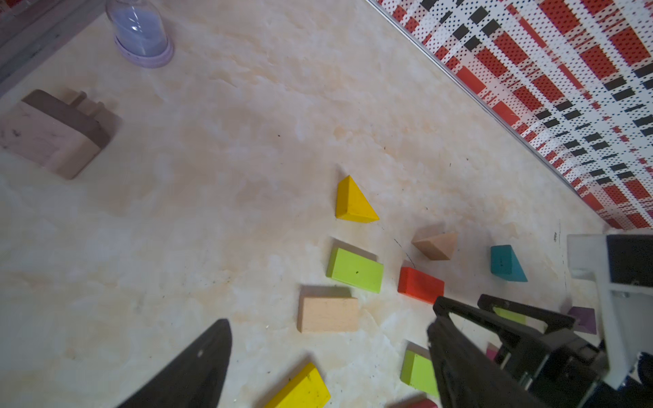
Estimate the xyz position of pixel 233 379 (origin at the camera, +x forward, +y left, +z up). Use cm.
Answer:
(19.1, 8.1, -13.9)

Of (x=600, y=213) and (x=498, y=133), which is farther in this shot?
(x=600, y=213)

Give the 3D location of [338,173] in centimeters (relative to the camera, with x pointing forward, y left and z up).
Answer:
(27.8, -1.0, 3.2)

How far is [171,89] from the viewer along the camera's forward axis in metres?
0.220

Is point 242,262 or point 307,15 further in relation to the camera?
point 307,15

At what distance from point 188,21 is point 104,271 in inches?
9.37

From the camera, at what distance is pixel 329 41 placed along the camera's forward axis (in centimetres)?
31.8

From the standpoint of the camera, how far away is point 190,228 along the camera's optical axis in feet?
0.663

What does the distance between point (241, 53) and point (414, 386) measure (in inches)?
15.33

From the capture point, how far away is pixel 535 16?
0.364m

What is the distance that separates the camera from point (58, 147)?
6.20 inches

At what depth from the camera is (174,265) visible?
19.1cm

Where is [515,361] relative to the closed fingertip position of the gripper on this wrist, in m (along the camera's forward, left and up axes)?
(0.052, -0.119, -0.046)

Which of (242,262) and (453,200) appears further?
(453,200)

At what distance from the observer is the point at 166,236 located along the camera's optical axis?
0.194 m

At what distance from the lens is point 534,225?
43.5 centimetres

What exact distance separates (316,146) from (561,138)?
0.591 m

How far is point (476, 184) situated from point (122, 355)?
0.475 meters

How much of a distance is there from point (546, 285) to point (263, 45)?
22.79 inches

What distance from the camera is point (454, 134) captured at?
39.2 cm

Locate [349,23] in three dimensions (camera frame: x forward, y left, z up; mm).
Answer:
(343, -29, 249)

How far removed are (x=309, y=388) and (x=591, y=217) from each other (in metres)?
0.742

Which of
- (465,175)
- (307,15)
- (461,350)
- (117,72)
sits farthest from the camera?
(465,175)

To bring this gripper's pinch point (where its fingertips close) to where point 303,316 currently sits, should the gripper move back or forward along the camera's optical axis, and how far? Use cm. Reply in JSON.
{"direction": "forward", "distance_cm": 11.6}

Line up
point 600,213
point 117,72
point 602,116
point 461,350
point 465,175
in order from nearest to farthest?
point 461,350, point 117,72, point 465,175, point 602,116, point 600,213

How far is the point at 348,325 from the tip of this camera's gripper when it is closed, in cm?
14.8

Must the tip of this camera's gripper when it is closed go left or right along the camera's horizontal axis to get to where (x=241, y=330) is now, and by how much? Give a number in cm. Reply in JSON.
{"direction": "left", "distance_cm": 7.8}
